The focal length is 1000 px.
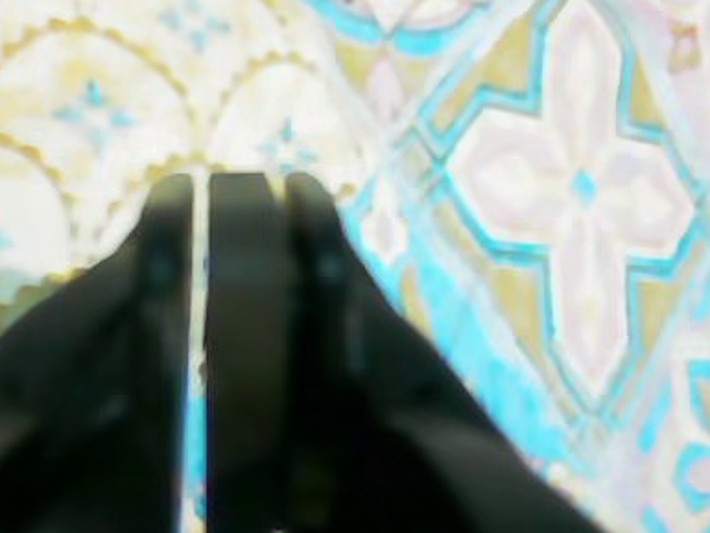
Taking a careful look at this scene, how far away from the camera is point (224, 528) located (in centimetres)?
9.9

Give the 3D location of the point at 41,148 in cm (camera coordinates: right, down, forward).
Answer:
(-4.7, -1.8, 14.6)

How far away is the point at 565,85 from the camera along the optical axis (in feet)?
0.754

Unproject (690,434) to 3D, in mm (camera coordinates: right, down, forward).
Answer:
(77, 40, 244)

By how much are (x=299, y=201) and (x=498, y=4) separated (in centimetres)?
12.5

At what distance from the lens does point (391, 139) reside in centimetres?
19.4

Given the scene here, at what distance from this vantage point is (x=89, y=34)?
0.155 meters

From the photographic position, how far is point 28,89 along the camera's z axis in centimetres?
14.7

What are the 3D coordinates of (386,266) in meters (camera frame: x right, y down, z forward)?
(0.005, 0.000, 0.188)

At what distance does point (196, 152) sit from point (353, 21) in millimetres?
46

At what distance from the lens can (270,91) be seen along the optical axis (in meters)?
0.176

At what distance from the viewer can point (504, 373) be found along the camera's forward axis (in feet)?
0.675

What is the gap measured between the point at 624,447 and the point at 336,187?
9.4cm

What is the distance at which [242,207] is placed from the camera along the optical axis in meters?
0.106

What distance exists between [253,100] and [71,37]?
34 millimetres

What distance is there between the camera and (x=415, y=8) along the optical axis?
203 millimetres
